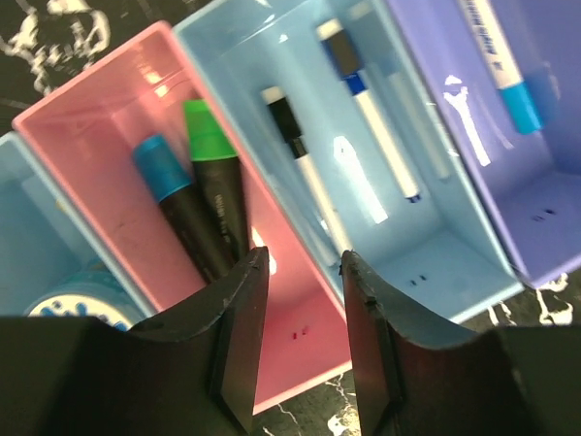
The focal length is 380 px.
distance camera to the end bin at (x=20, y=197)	21.0 cm
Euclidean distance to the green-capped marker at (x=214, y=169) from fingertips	8.7 cm
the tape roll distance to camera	16.5 cm
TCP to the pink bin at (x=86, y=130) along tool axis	6.5 cm
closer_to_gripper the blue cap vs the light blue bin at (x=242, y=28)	the light blue bin
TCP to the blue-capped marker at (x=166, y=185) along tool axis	6.0 cm
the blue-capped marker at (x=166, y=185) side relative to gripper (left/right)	left
